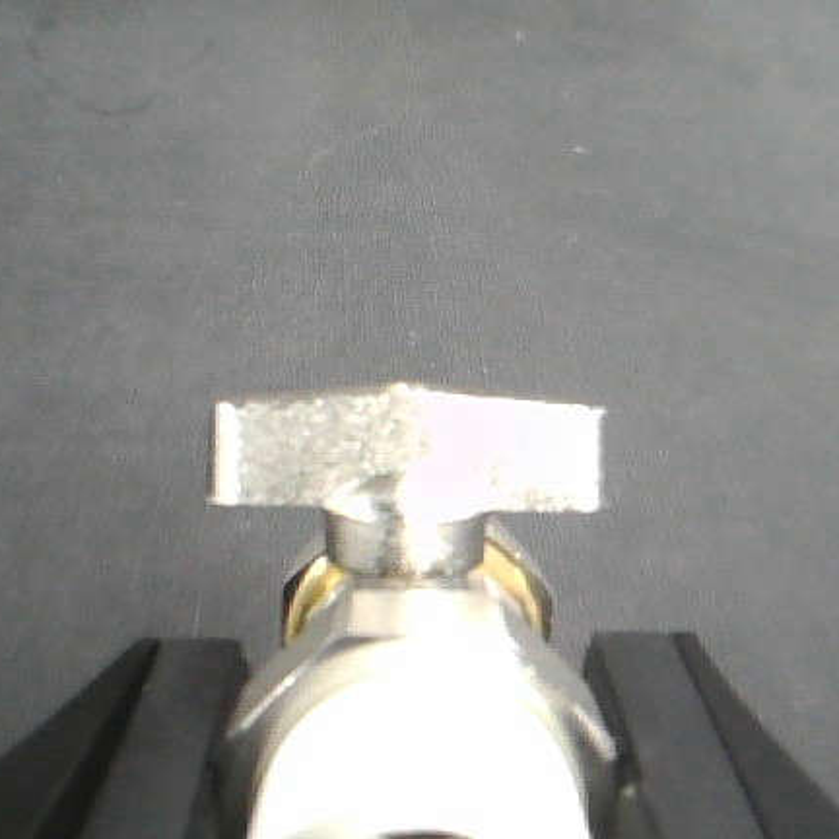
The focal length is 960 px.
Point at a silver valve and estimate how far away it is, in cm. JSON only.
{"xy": [406, 465], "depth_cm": 10.3}
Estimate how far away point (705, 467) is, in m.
0.411
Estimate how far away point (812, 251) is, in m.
0.507
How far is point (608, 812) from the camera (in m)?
0.090
